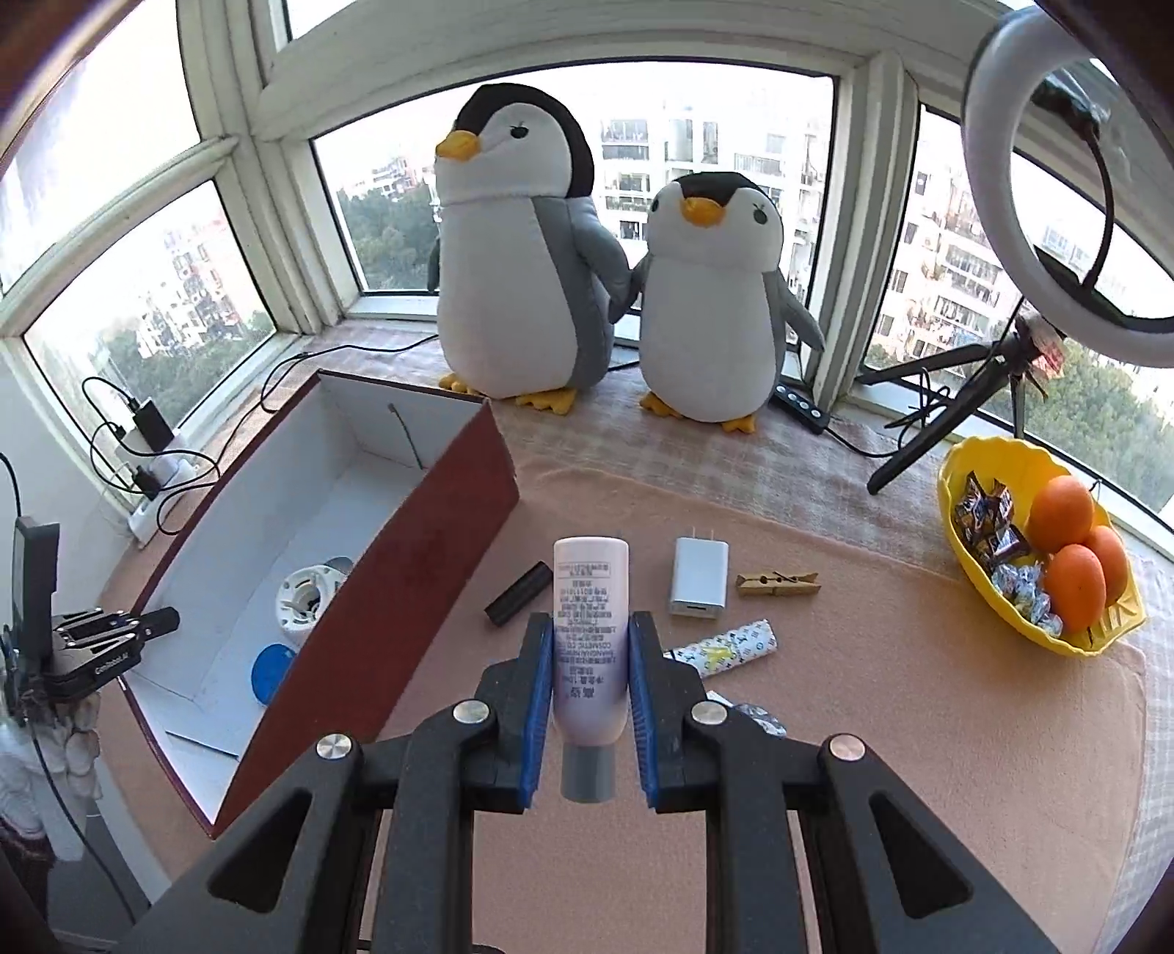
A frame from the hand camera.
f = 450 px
Input: how wide is the white charger at (x=698, y=580), more than 20 mm?
A: Yes
B: No
Output: A: Yes
Input: What is the longest dimension of the white charger at (x=698, y=580)?
A: 51 mm
B: 25 mm
Output: A: 51 mm
Input: dist the patterned tube at (x=727, y=646) to the black stick at (x=516, y=593)?
A: 51 mm
B: 31 mm
C: 84 mm
D: 140 mm
Output: D: 140 mm
Input: Please tell me the depth of the black stick at (x=516, y=593) as seen from the camera.
A: 1313 mm
B: 294 mm
C: 622 mm
D: 2774 mm
Output: B: 294 mm
Input: Please tell me whether the pale lilac tube at (x=591, y=632) or the wooden clothespin at (x=778, y=584) is farther from the camera.
A: the pale lilac tube
B: the wooden clothespin
Output: B: the wooden clothespin
